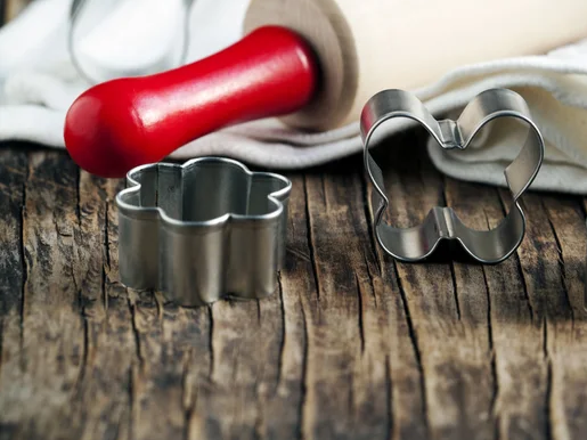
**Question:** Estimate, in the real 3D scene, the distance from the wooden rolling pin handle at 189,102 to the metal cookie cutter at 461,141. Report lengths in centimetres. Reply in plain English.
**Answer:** The direct distance between the wooden rolling pin handle at 189,102 and the metal cookie cutter at 461,141 works out to 9.4 centimetres.

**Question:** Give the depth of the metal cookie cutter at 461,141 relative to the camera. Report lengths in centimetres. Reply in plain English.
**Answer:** The camera is separated from the metal cookie cutter at 461,141 by 52.7 centimetres.

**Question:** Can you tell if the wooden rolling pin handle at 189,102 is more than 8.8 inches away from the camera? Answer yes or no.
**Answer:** Yes

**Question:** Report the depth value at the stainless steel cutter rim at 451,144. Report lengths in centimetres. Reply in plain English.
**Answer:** From the lens, the stainless steel cutter rim at 451,144 is about 52.6 centimetres away.

